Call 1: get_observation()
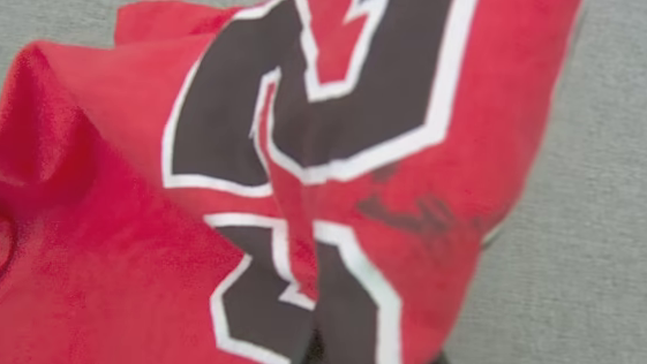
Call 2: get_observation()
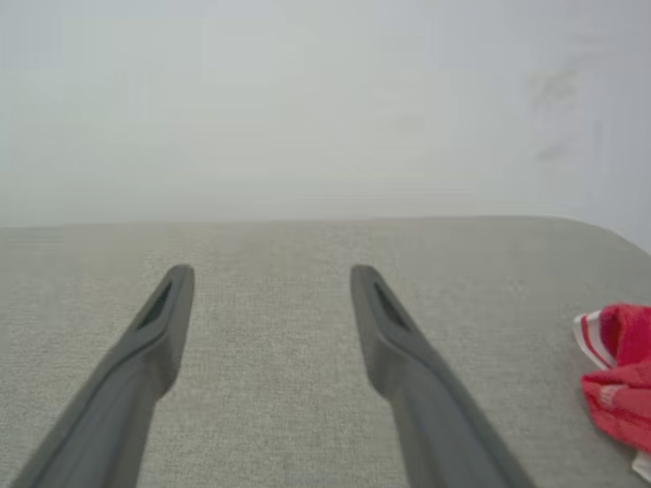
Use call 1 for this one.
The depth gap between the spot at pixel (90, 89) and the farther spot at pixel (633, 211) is 3.8 in.
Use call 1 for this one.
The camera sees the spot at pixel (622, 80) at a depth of 10.7 in.
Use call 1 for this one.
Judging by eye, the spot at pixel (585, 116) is 10.2 in from the camera.
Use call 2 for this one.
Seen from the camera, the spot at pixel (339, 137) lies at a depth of 22.4 in.
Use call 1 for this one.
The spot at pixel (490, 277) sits 8.8 in from the camera.
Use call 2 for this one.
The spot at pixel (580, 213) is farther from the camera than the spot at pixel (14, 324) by 14.3 in.
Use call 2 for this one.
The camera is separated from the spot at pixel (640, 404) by 8.3 in.
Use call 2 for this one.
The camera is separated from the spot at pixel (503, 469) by 2.5 in.
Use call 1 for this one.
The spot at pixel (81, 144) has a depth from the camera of 6.5 in.
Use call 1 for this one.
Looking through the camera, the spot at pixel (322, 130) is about 3.4 in away.
